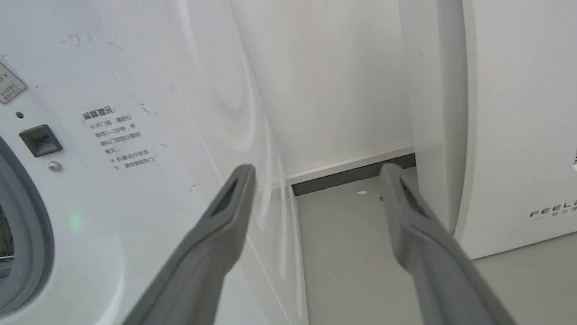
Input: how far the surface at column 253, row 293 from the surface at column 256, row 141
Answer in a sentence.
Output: The surface at column 253, row 293 and the surface at column 256, row 141 are 27.5 cm apart.
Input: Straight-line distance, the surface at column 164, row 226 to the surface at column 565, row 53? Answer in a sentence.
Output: The distance from the surface at column 164, row 226 to the surface at column 565, row 53 is 47.4 cm.
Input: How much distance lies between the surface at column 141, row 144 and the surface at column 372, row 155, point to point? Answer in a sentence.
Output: The estimated distance from the surface at column 372, row 155 to the surface at column 141, row 144 is 69.2 cm.
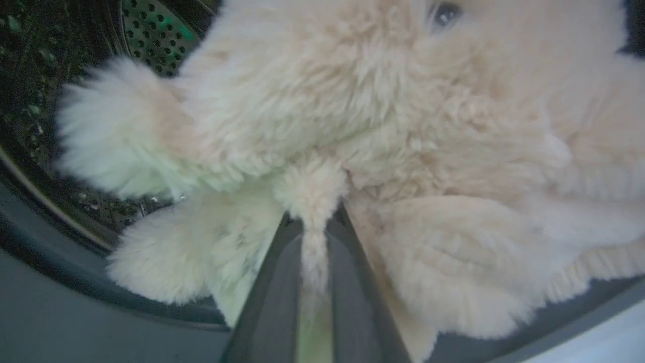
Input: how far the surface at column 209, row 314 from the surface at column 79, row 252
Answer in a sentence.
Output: The surface at column 209, row 314 and the surface at column 79, row 252 are 9.2 cm apart.
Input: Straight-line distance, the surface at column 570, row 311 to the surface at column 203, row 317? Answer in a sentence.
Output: The distance from the surface at column 570, row 311 to the surface at column 203, row 317 is 22.2 cm.
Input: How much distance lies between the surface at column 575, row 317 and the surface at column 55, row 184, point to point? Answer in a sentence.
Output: The estimated distance from the surface at column 55, row 184 to the surface at column 575, row 317 is 29.3 cm.
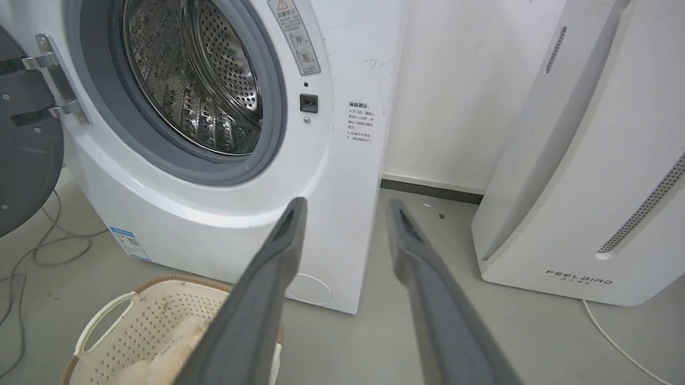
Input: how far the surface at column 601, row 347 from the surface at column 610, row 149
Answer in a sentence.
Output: The surface at column 601, row 347 and the surface at column 610, row 149 are 46.2 cm apart.
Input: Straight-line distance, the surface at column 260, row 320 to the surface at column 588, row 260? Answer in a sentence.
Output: The distance from the surface at column 260, row 320 to the surface at column 588, row 260 is 72.3 cm.
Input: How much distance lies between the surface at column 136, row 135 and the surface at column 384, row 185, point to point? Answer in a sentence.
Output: The estimated distance from the surface at column 384, row 185 to the surface at column 136, row 135 is 74.8 cm.
